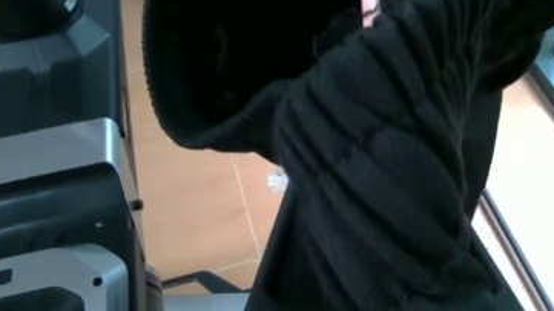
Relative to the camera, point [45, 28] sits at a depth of 529 millimeters.
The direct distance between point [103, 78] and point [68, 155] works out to 93 millimeters.
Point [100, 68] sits 516 millimeters from the camera.
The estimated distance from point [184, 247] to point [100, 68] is 990 millimeters.
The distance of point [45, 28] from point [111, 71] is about 84 millimeters.
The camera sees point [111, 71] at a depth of 516 millimeters.
